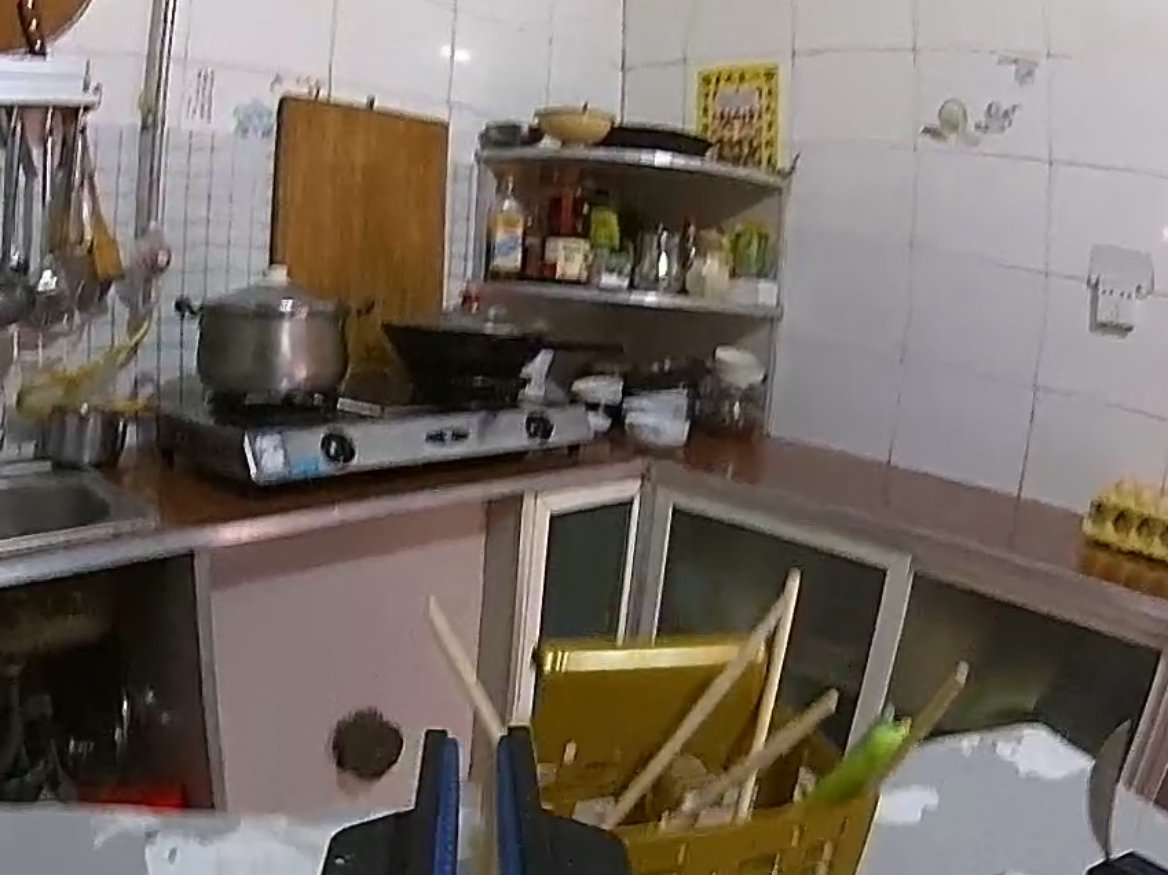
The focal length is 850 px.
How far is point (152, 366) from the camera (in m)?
1.478
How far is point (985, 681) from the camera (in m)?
1.214
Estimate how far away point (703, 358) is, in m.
2.063
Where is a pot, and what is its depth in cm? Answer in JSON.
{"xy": [271, 339], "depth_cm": 123.7}
